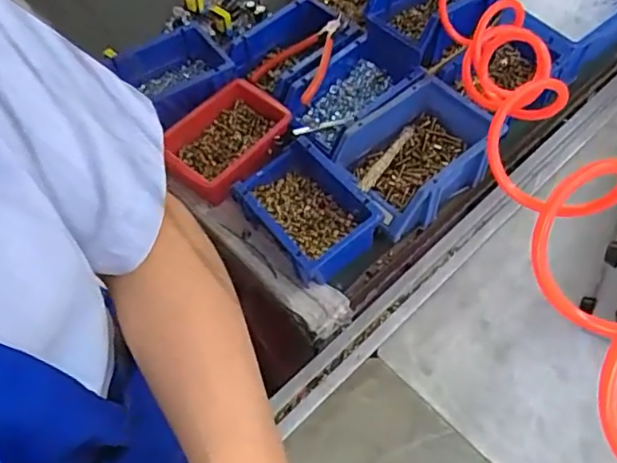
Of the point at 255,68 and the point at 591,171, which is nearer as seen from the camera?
the point at 591,171

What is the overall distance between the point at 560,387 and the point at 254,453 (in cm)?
40.7

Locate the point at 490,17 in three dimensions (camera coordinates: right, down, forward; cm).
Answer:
(17.6, -20.7, 54.5)

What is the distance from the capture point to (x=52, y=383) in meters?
0.272

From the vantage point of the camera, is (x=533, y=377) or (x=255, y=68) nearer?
(x=533, y=377)

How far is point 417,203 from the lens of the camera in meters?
0.604

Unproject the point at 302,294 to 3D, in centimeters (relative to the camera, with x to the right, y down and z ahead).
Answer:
(-0.7, 6.9, 62.3)

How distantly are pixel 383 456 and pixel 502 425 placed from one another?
124mm

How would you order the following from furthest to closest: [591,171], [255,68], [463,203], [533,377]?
[255,68] > [463,203] > [533,377] > [591,171]

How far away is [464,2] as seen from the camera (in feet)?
2.260

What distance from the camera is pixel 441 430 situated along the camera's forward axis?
569mm

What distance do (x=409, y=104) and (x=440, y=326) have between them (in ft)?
0.859

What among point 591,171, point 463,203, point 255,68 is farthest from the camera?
point 255,68

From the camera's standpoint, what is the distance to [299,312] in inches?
23.99

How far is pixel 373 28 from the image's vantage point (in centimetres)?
72.1

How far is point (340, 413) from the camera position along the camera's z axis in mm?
588

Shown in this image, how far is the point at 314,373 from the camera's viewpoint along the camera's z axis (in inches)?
23.55

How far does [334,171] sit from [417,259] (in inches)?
5.74

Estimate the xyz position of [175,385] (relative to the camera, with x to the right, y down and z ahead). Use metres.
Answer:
(-0.074, 0.086, 0.324)

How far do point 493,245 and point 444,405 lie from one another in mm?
205

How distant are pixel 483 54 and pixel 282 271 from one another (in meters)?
0.306

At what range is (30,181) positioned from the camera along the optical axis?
270 millimetres

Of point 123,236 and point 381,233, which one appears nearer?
point 123,236
